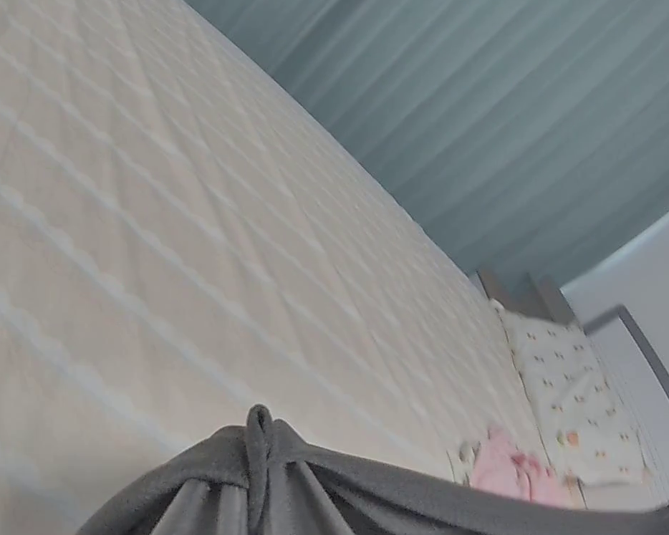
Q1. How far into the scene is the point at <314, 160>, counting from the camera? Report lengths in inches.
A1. 33.0

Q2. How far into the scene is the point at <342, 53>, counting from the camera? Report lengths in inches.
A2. 50.6

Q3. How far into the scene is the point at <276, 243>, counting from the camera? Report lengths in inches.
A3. 19.8

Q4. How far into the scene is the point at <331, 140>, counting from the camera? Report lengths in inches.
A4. 42.9

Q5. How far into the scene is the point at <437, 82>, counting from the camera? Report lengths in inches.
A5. 52.1

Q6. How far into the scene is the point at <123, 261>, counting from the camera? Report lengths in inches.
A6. 11.4

